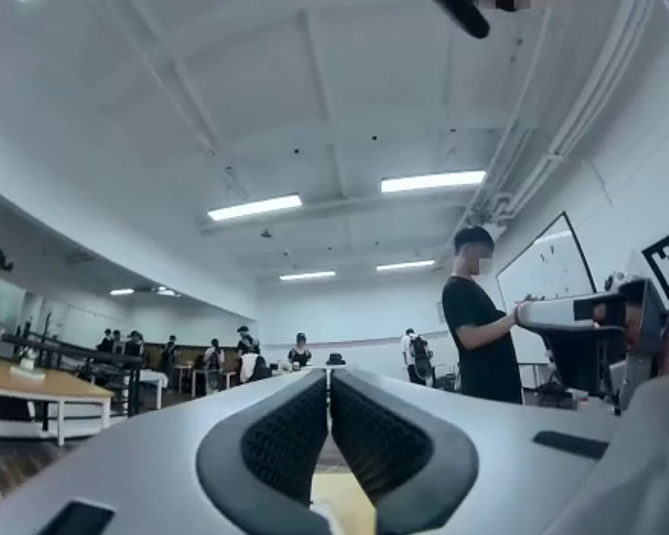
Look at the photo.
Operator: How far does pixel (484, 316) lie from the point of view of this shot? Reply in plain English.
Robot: In camera coordinates, pixel (484, 316) has a depth of 103.8 cm.
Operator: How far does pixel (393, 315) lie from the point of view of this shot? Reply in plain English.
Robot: In camera coordinates, pixel (393, 315) has a depth of 615.4 cm.
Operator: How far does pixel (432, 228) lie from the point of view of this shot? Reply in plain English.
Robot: In camera coordinates, pixel (432, 228) has a depth of 491.2 cm.
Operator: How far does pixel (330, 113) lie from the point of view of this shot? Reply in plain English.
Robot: In camera coordinates, pixel (330, 113) has a depth of 258.2 cm.
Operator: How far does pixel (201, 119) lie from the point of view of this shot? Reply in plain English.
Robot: In camera coordinates, pixel (201, 119) has a depth of 242.3 cm.
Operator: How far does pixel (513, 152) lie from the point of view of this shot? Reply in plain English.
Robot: In camera coordinates, pixel (513, 152) has a depth of 259.0 cm.
